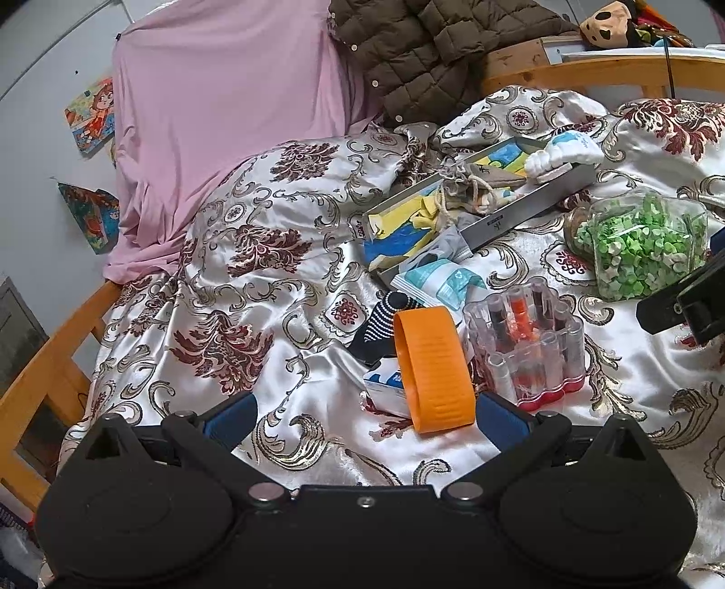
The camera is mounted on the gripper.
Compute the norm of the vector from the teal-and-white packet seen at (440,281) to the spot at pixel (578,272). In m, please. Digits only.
0.159
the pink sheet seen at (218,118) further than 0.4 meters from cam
Yes.
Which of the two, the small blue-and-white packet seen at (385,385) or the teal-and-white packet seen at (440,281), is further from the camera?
teal-and-white packet
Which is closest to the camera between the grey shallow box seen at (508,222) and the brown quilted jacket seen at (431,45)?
grey shallow box
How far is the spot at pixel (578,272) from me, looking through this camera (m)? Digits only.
0.312
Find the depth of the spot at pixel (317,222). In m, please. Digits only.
0.661
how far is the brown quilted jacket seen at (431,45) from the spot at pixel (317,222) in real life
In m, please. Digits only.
0.629
